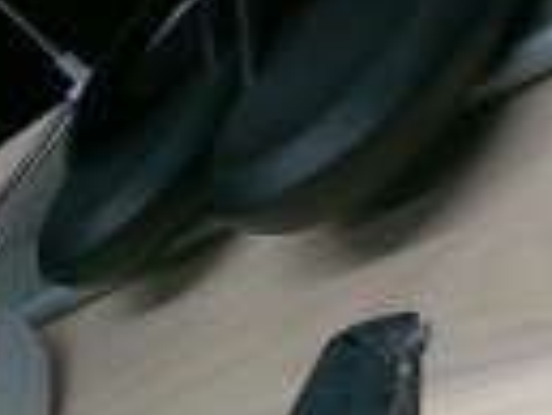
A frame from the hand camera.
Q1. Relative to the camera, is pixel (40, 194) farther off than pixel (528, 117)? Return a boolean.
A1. true

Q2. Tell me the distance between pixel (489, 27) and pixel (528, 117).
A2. approx 1 in

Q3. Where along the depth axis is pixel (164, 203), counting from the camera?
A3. 12 in, roughly.

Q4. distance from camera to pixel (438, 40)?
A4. 9 in or so.

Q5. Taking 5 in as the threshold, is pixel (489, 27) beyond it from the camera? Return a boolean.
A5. true

